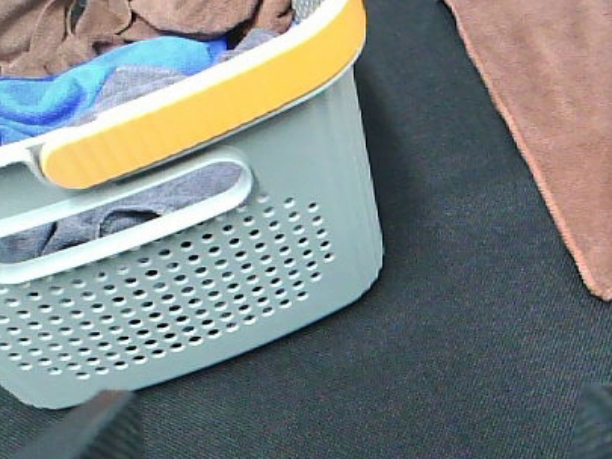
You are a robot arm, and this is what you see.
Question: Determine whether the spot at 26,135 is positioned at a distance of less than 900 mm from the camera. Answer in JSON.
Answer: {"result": true}

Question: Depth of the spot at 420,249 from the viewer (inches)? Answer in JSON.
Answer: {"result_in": 17.8}

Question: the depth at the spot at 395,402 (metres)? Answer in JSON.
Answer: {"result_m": 0.392}

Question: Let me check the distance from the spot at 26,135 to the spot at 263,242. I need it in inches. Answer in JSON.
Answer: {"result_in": 8.0}

